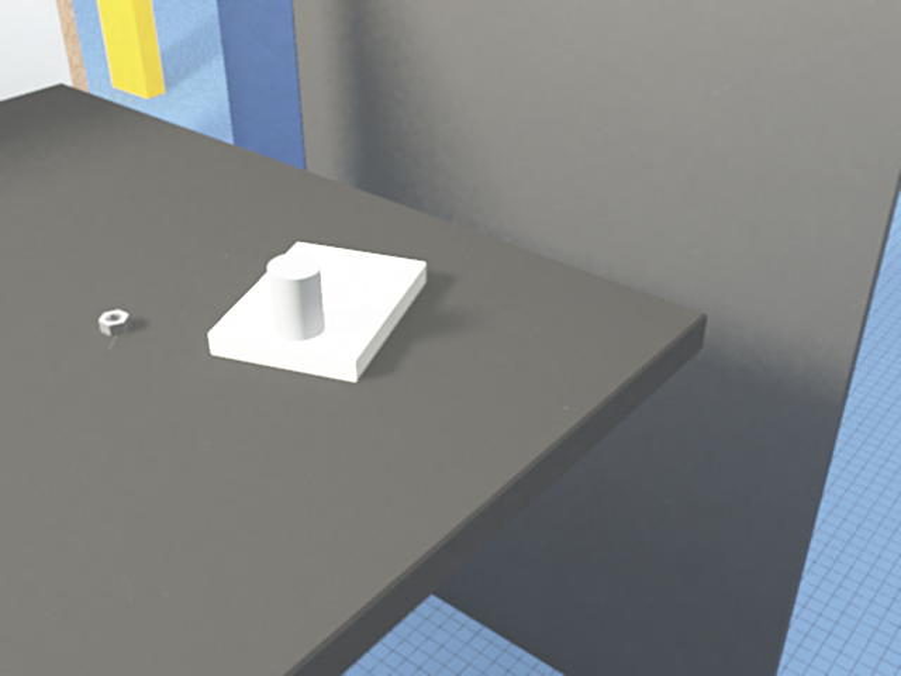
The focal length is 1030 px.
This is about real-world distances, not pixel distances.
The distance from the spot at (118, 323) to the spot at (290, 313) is 123mm.
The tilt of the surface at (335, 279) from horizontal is 0 deg.
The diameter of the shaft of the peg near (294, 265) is 32mm.
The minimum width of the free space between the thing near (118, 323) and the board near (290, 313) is 64mm.
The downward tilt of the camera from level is 33 deg.
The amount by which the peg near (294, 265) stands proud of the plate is 44mm.
